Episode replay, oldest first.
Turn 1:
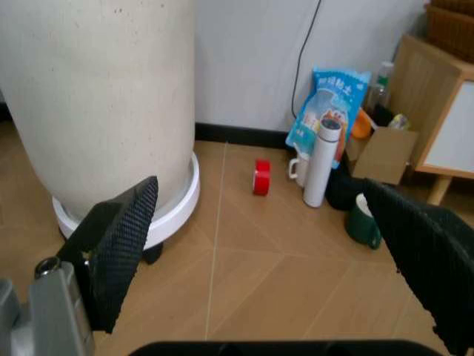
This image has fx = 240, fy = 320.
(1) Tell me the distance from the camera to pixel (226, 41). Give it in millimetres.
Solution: About 889 mm
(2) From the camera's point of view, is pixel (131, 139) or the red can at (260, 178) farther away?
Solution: The red can at (260, 178)
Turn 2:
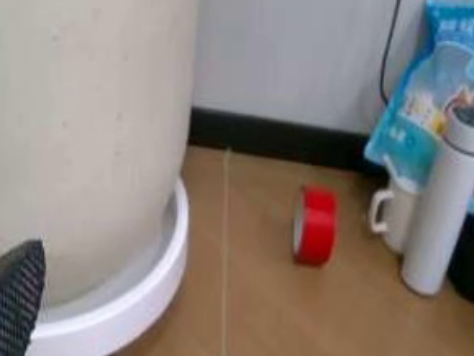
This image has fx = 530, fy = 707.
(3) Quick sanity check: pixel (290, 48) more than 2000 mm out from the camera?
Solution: No
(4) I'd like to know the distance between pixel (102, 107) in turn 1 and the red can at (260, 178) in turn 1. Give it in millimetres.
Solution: About 507 mm
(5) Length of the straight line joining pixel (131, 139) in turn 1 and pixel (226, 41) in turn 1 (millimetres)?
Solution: About 562 mm
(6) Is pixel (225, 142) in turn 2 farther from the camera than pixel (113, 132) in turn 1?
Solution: Yes
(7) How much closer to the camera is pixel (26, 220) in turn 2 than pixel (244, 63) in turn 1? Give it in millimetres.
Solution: 429 mm
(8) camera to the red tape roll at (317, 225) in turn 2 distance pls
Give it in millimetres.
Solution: About 823 mm
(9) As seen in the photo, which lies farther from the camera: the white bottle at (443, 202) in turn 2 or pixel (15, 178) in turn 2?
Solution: The white bottle at (443, 202) in turn 2
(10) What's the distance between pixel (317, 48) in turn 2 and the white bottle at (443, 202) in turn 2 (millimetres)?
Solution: About 340 mm
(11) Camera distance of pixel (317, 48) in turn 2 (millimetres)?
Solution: About 1019 mm
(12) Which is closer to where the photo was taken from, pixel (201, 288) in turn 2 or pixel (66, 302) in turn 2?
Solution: Pixel (66, 302) in turn 2
